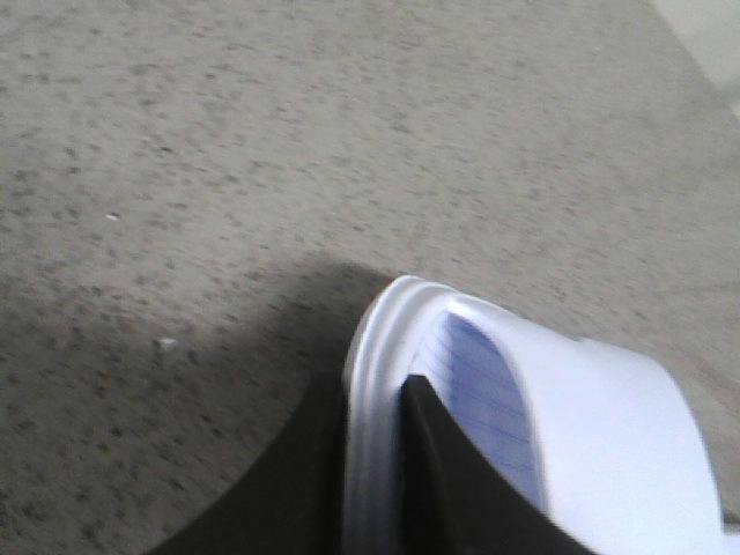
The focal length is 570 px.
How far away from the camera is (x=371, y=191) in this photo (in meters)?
0.204

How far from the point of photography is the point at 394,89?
221 millimetres

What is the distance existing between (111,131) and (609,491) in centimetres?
15.4

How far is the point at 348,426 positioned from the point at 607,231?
25.1 cm

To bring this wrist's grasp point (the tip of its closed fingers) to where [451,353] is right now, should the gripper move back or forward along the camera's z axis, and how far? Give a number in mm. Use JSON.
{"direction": "forward", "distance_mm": 34}

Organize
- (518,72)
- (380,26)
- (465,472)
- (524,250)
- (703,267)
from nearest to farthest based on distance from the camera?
(465,472) < (380,26) < (524,250) < (518,72) < (703,267)

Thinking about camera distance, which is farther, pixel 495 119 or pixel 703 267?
pixel 703 267

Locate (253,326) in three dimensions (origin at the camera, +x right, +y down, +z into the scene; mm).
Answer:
(-34, 21, 164)

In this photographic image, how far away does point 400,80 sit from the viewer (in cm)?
22.4

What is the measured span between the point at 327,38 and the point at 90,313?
0.123 meters

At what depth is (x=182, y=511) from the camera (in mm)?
143

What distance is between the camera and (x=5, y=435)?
0.122 meters

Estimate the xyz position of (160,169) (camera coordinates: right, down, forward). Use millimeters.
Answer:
(-57, -23, 155)

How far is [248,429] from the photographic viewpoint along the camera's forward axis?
0.158 metres

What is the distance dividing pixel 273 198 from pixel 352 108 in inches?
2.00

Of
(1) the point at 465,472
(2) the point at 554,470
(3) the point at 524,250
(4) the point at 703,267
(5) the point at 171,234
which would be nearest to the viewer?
(1) the point at 465,472

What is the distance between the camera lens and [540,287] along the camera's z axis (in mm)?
262

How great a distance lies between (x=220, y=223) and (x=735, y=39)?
0.459 meters

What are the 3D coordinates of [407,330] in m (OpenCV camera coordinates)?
(0.008, 0.016, 0.124)

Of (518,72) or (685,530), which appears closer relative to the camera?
(685,530)

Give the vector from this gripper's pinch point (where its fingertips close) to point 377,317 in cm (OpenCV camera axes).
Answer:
(0.2, -1.9, 0.7)

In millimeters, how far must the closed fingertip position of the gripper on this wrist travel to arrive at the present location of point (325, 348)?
64

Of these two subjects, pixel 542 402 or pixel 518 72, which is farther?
pixel 518 72

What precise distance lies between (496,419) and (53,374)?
0.106m

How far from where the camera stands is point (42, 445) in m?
0.126

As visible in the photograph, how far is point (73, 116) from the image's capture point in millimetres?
143

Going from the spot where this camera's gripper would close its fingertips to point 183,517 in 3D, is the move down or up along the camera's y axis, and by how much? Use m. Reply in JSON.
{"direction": "down", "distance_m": 0.032}
